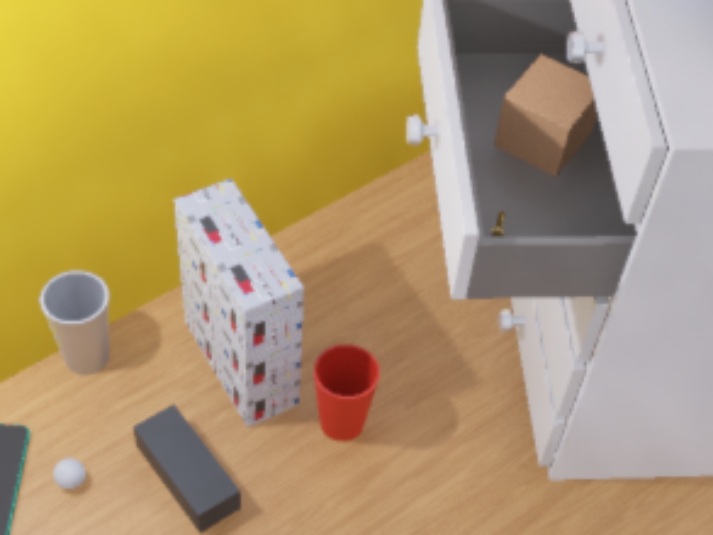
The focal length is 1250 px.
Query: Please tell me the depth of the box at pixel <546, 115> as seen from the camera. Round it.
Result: 114 centimeters
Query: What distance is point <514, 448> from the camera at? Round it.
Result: 135 centimeters
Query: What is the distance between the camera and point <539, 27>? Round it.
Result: 126 centimeters
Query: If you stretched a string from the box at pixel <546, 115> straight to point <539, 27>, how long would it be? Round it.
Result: 16 centimeters
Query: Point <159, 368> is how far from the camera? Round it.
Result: 139 centimeters
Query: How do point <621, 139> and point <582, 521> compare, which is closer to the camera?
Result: point <621, 139>
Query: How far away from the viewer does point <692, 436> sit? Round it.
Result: 127 centimeters
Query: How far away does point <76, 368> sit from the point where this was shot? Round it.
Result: 136 centimeters
